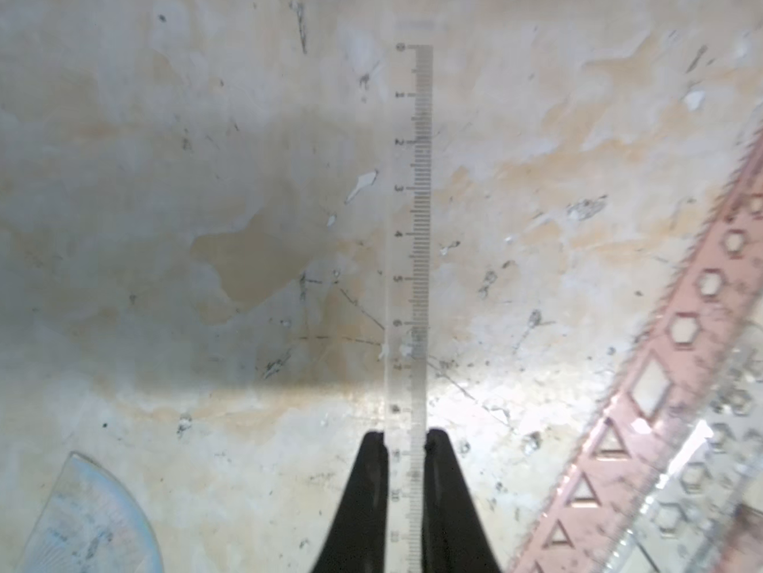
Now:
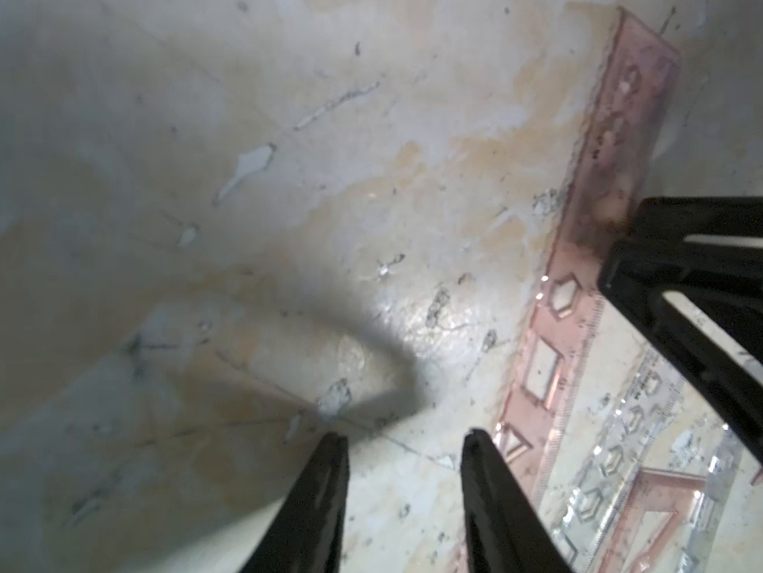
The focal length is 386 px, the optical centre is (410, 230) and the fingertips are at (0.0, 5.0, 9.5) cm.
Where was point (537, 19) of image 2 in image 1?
[559, 78]
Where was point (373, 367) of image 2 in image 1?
[438, 321]
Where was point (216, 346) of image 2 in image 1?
[341, 286]
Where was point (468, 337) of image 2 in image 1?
[514, 312]
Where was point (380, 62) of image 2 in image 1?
[440, 119]
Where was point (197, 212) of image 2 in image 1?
[336, 207]
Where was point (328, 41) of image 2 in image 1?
[409, 111]
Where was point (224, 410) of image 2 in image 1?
[343, 328]
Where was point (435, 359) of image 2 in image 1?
[486, 324]
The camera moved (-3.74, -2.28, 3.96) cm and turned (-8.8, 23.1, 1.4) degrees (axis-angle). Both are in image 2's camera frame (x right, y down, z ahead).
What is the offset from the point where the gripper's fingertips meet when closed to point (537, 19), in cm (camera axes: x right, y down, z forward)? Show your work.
In image 1: (559, 78)
Lens distortion: small
Corrected for the turn = (559, 78) rotated by (8.8, -23.1, -1.4) degrees = (397, 16)
Parallax in x = 397 - 537 = -140 px
Pixels from centre = 397 - 410 = -13 px
Depth = (focal length × move right - pixels from centre × move ahead) / parallax = (386 × (-3.74) - (-13) × 3.96) / (-140) = (-1443.64 - (-51.48)) / (-140) = -1392.16 / (-140) = 9.9 cm
Right of the camera ≈ 3.3 cm
Down from the camera ≈ -5.1 cm
Offset = (right, down, depth) - fingertips = (3.3, -5.1, 9.9) - (0.0, 5.0, 9.5) = (3.3, -10.1, 0.4) cm
Would the fingertips close on that exact spot? no
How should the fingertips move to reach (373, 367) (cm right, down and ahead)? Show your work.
In image 1: (438, 321)
Lens distortion: small
Corrected for the turn = (438, 321) rotated by (8.8, -23.1, -1.4) degrees = (280, 264)
Parallax in y = 264 - 367 = -103 px
Pixels from centre = 264 - 230 = 34 px
Depth = (focal length × move down - pixels from centre × move ahead) / parallax = (386 × (-2.28) - 34 × 3.96) / (-103) = (-880.08 - 134.64) / (-103) = -1014.72 / (-103) = 9.9 cm
Right of the camera ≈ -0.9 cm
Down from the camera ≈ 3.3 cm
Offset = (right, down, depth) - fingertips = (-0.9, 3.3, 9.9) - (0.0, 5.0, 9.5) = (-0.9, -1.7, 0.4) cm
Would the fingertips close on that exact spot? maybe
